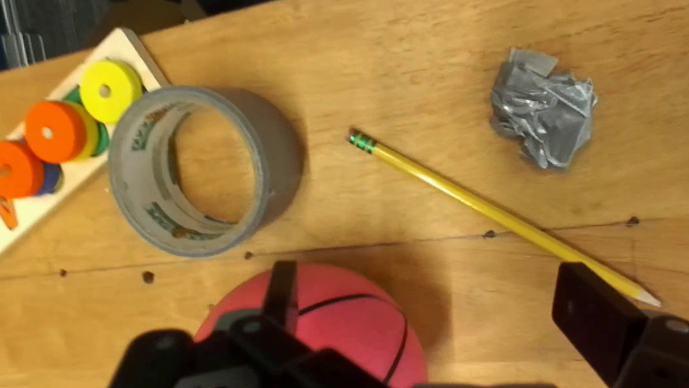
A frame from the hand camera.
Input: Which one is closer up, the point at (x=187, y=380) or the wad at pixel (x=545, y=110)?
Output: the point at (x=187, y=380)
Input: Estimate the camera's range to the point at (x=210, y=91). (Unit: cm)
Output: 22.8 cm
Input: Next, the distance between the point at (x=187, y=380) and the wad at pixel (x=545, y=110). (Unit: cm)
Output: 19.2 cm
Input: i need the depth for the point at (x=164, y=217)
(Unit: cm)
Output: 26.1 cm
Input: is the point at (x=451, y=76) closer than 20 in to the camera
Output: yep
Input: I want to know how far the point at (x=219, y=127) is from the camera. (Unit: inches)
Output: 11.4 in
